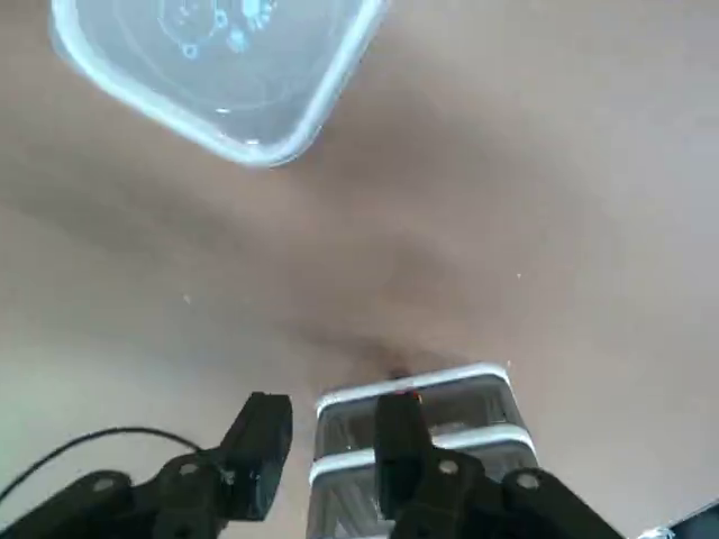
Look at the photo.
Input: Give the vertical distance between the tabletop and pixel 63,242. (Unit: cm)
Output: It's 0.0 centimetres up.
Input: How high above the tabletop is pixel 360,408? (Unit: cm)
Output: It's 1.5 centimetres up.
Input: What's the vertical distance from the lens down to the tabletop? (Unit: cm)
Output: The camera is at 20.4 centimetres.
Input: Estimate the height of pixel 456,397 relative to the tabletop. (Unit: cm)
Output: Its height is 2.0 centimetres.
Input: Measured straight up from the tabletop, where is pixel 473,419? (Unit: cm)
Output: Its height is 3.9 centimetres.
